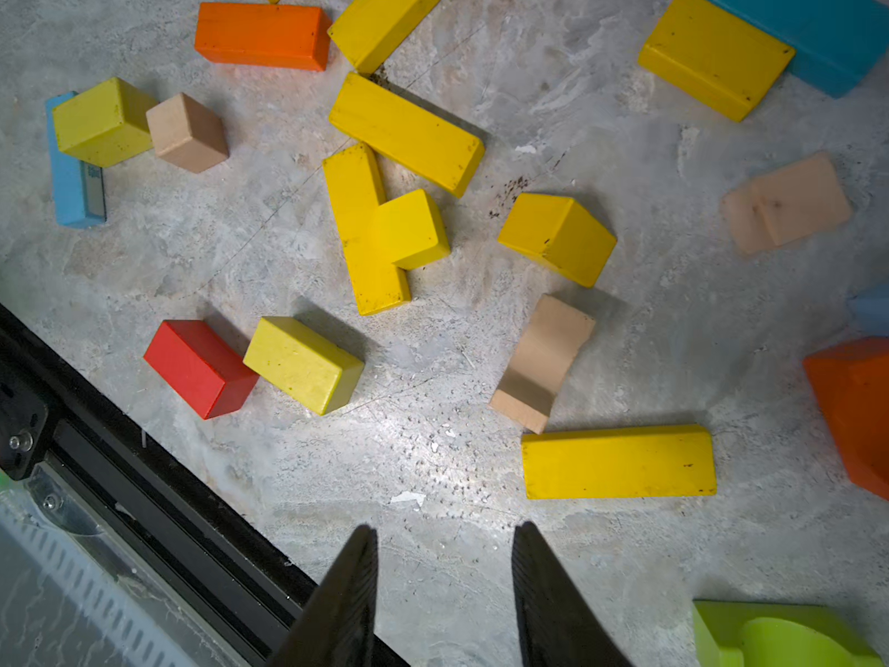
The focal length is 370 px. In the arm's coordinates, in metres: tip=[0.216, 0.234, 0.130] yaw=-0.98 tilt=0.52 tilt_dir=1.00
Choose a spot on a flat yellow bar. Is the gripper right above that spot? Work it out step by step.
Flat yellow bar: pixel (619, 462)
Spot straight below the gripper: (483, 426)
Error right in the image ≈ 0.070 m
Error up in the image ≈ -0.011 m
Image right, in the arm's axes = (cos(yaw), sin(yaw)) = (cos(-0.98), sin(-0.98)) = (0.557, -0.830)
Image up, in the arm's axes = (-sin(yaw), cos(yaw)) = (0.830, 0.557)
Move = error right × image right + error up × image up = 0.070 × (0.557, -0.830) + (-0.011) × (0.830, 0.557) = (0.030, -0.064) m
New position = tip + move = (0.216, 0.234) + (0.030, -0.064) = (0.246, 0.170) m
Distance to move = √(0.030² + (-0.064)²) = 0.071 m
Lined up (within 0.02 m)? 0.071 ≥ 0.02, so no
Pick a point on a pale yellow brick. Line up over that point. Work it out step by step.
Pale yellow brick: pixel (302, 364)
Spot straight below the gripper: (483, 426)
Error right in the image ≈ -0.099 m
Error up in the image ≈ 0.034 m
Image right, in the arm's axes = (cos(yaw), sin(yaw)) = (cos(-0.98), sin(-0.98)) = (0.557, -0.830)
Image up, in the arm's axes = (-sin(yaw), cos(yaw)) = (0.830, 0.557)
Move = error right × image right + error up × image up = -0.099 × (0.557, -0.830) + 0.034 × (0.830, 0.557) = (-0.027, 0.101) m
New position = tip + move = (0.216, 0.234) + (-0.027, 0.101) = (0.189, 0.335) m
Distance to move = √((-0.027)² + 0.101²) = 0.105 m
Lined up before moving (within 0.02 m)? 0.105 ≥ 0.02, so no
